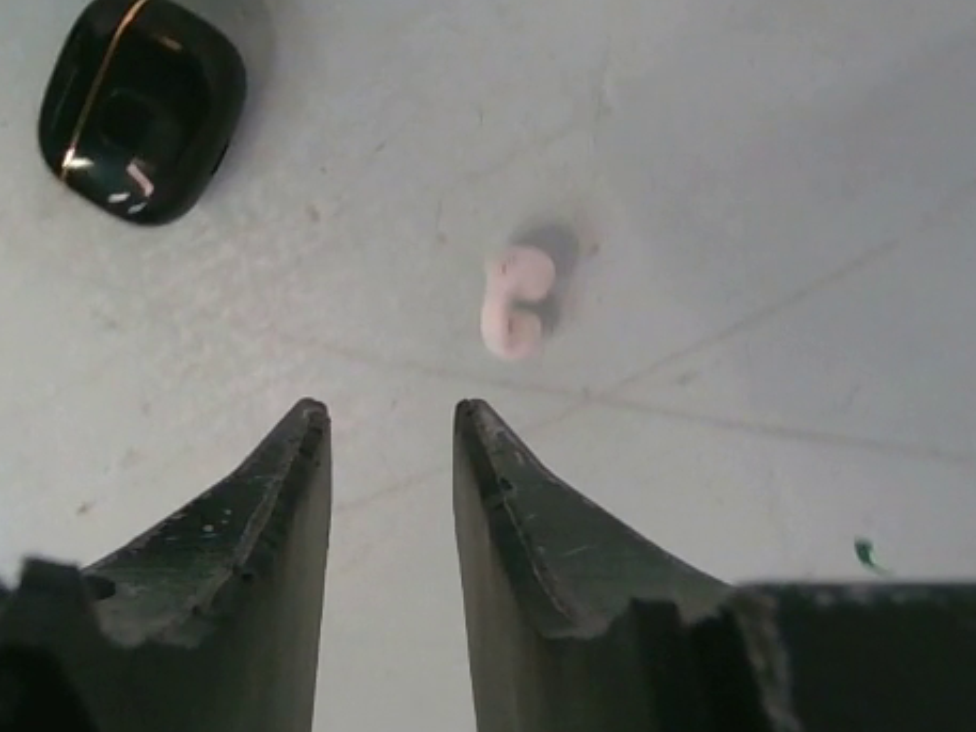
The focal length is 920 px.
lateral correction for the white earbud at (520,274) = Right
the white earbud at (520,274) depth along approach from fingertips = 6.4 cm
